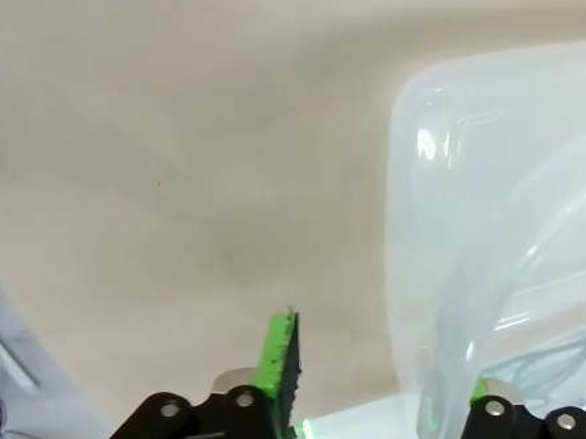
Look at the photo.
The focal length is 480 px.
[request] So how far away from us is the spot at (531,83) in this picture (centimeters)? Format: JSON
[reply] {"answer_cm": 16.7}
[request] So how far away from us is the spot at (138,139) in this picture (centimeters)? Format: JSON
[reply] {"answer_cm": 15.8}
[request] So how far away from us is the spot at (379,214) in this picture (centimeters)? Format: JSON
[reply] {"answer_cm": 19.4}
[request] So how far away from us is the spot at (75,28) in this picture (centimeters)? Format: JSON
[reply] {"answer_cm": 13.2}
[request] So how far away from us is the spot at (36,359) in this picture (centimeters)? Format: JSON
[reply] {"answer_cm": 142.4}
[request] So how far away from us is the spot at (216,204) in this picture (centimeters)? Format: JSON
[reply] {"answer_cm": 17.9}
